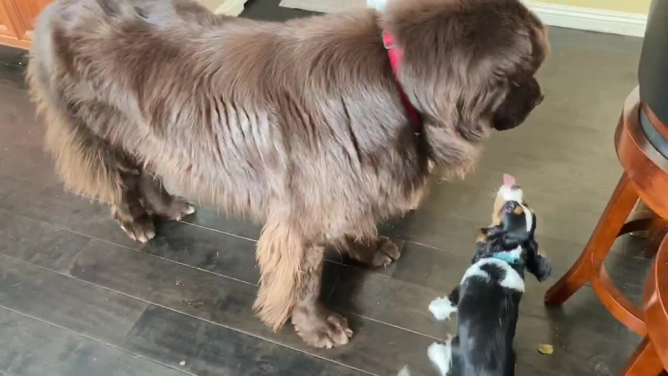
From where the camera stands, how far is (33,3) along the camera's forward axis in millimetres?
2285

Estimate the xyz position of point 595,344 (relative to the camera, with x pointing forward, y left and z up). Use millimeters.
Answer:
(1409, -698, -418)

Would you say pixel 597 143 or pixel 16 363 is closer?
pixel 16 363

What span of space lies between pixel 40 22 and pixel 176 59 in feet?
1.34

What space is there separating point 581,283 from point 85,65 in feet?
4.33

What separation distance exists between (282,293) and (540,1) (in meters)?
1.94

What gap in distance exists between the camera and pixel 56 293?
1.62m

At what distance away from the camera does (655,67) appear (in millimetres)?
758

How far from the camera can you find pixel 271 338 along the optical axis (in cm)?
148

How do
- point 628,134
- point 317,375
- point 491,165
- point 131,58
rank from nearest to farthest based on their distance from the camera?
point 628,134 → point 131,58 → point 317,375 → point 491,165

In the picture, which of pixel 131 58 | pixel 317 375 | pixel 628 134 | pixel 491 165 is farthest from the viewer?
pixel 491 165

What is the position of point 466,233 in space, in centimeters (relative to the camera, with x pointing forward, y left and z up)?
(167, -42, -15)

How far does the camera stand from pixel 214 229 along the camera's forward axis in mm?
1759

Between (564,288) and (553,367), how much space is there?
0.69 feet

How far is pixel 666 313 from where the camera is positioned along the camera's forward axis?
789 millimetres

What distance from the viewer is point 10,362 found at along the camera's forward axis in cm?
147

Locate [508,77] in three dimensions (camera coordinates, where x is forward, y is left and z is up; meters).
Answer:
(1.00, -0.33, 0.21)

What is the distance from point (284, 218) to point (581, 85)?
154cm

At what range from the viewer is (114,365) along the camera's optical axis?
1451mm

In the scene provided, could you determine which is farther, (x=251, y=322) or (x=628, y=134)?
(x=251, y=322)

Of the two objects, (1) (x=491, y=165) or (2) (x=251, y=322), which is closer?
(2) (x=251, y=322)

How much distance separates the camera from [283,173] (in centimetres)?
113

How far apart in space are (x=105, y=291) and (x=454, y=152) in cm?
115
